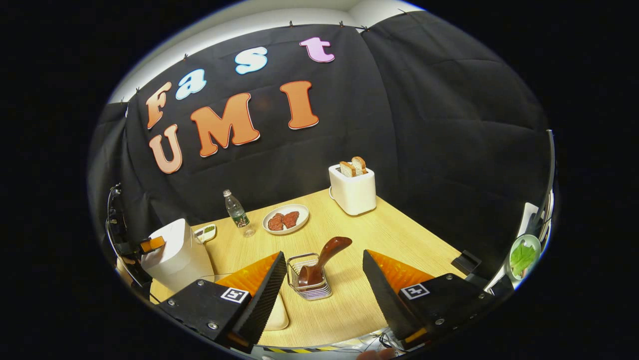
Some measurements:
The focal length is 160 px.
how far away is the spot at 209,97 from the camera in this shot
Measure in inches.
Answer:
The spot at 209,97 sits about 22.9 in away.
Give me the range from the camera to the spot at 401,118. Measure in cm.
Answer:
I'd say 77.1 cm.
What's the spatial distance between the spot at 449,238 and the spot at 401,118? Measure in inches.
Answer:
Somewhere around 33.0 in.
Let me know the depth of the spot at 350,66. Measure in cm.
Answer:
The spot at 350,66 sits about 70.1 cm away.
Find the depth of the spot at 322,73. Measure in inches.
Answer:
Depth: 27.6 in.
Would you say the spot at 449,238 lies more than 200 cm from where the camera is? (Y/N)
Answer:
N.
